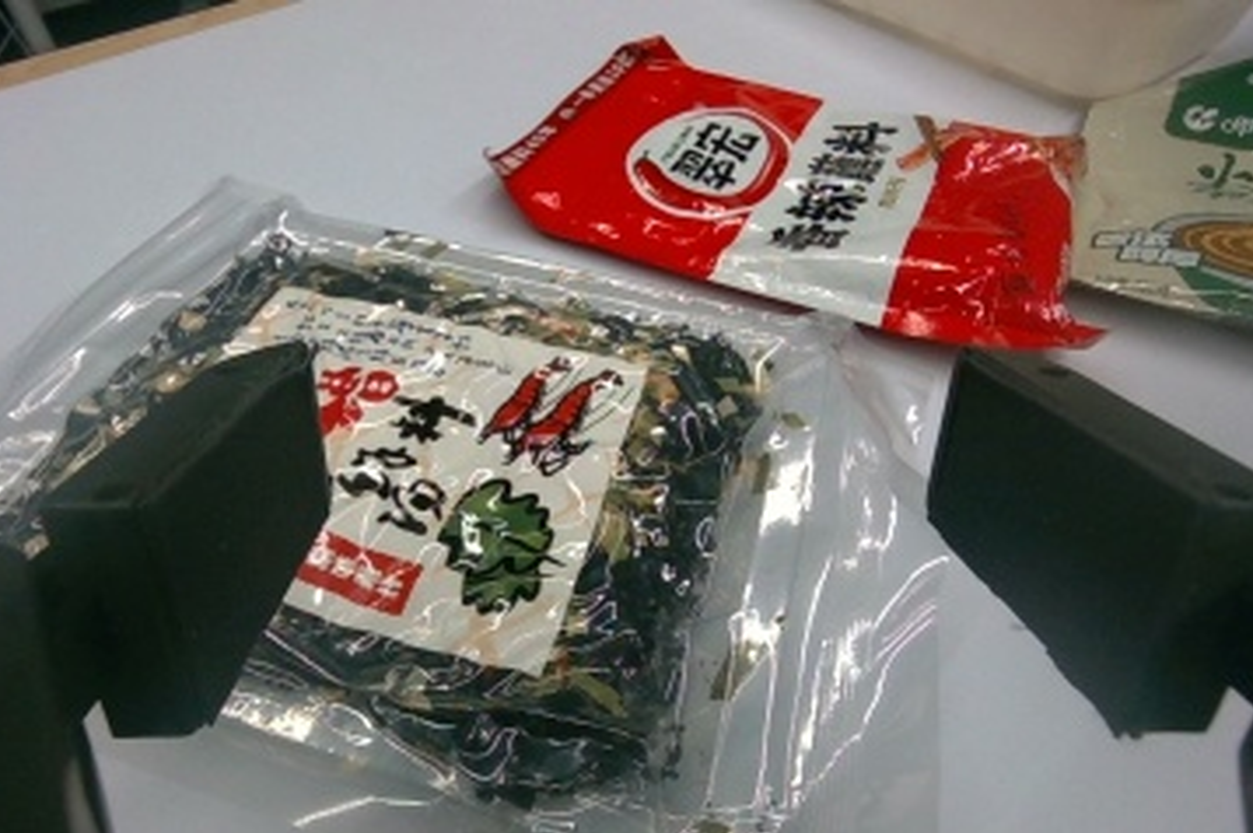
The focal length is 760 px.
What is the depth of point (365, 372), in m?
0.217
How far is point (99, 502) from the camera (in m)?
0.066
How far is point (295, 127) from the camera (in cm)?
33.1
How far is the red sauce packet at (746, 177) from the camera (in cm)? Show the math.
Real size ≈ 20.4 cm
Opposite edges: (537, 128), (1069, 254)
Size in pixels = √((1069 − 537)² + (254 − 128)²) = 547 px
Distance from the camera = focal length × real size / size in pixels = 760 × 20.4 / 547 = 28.3 cm
